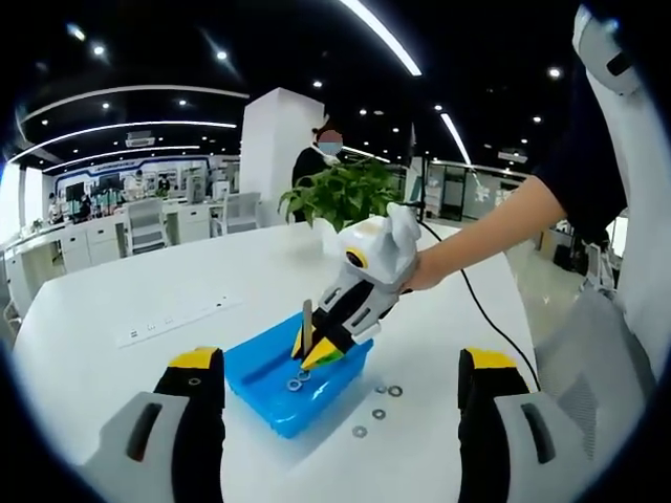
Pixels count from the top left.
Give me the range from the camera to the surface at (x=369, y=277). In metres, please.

about 0.239 m

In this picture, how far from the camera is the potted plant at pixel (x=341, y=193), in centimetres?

about 61.8 cm

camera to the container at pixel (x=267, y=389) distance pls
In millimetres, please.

about 228 mm

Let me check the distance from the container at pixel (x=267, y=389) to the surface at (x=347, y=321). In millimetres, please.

about 138 mm

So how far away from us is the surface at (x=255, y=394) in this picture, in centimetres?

about 21.6 cm

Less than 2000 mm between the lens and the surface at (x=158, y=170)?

no

